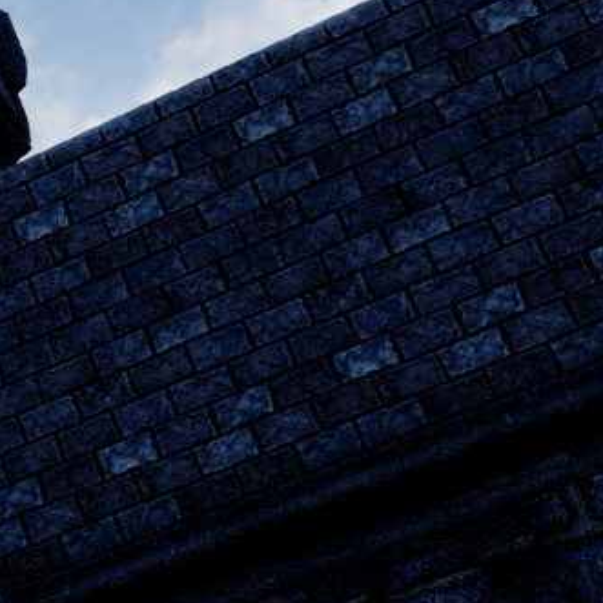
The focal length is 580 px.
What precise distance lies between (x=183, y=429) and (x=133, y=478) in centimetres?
42

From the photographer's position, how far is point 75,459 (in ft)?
11.6

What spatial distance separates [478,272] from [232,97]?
1760mm

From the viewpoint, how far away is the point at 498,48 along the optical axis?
10.8 feet

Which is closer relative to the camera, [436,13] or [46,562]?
[436,13]

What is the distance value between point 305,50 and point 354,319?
1.63 m

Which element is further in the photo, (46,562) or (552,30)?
(46,562)

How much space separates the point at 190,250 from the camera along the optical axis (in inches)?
135

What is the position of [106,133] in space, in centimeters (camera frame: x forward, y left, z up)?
(345, 121, 105)

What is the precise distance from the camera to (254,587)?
3549 mm

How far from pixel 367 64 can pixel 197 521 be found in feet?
9.33

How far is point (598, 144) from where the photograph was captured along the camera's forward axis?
10.8 feet

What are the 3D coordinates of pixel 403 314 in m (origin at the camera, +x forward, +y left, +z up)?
(3.38, -0.57, -0.05)

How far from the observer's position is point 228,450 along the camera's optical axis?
3466 millimetres

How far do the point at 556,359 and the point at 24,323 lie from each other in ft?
10.2

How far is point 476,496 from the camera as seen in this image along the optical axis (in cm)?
348

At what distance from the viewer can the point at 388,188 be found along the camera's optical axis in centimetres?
336

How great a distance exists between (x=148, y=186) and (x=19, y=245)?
0.90m

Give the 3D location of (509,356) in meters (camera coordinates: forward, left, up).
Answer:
(3.36, -1.13, -0.28)

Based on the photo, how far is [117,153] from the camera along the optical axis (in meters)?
3.45
